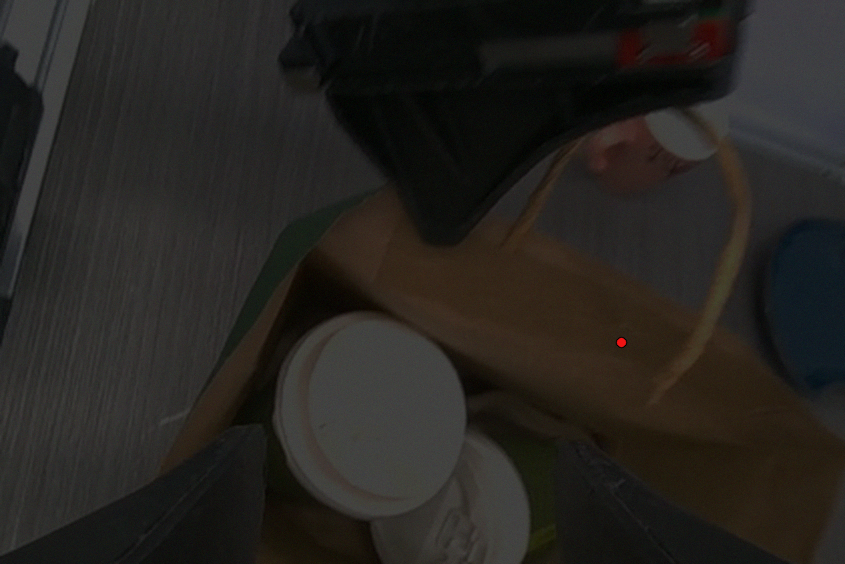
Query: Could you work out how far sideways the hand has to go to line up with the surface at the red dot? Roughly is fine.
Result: Probably 8 centimeters to the right.
